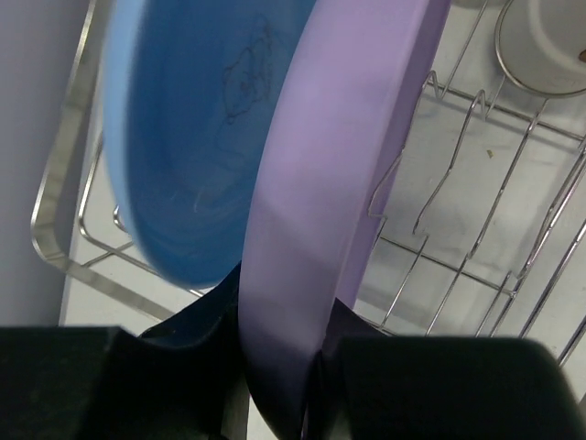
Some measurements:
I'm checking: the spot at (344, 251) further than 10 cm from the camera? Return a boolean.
false
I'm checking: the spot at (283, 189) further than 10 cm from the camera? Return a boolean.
false
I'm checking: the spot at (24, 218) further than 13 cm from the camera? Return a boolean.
true
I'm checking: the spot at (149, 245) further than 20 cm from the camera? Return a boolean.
false
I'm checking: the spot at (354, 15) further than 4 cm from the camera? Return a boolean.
true
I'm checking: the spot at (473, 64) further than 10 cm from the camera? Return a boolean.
true
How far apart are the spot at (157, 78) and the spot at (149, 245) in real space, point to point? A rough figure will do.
around 6 cm
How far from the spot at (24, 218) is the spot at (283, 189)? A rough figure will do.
around 34 cm
